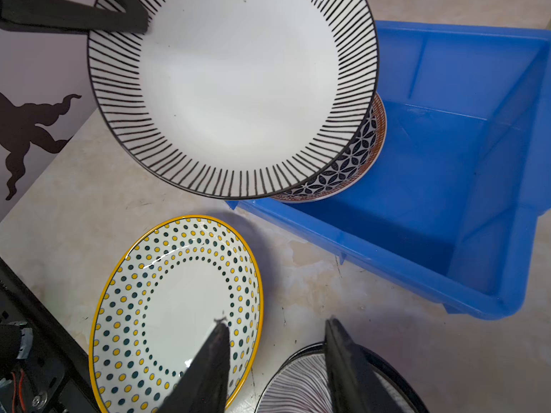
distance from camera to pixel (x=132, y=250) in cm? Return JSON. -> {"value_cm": 30.6}
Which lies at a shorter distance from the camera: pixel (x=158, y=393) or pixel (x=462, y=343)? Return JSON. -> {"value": "pixel (x=462, y=343)"}
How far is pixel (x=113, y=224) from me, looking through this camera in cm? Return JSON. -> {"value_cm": 37.9}
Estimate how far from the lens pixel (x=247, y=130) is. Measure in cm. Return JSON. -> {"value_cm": 19.3}
